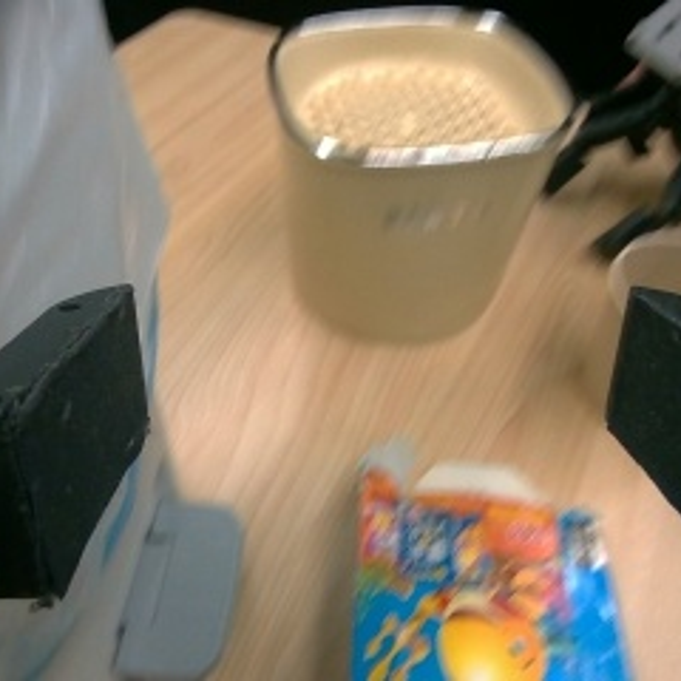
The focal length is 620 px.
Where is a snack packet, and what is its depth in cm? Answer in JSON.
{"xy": [486, 583], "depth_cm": 24.8}
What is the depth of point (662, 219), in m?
0.377
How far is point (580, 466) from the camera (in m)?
0.310
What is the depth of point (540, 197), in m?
0.452
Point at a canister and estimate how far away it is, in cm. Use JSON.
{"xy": [415, 171], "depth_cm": 26.3}
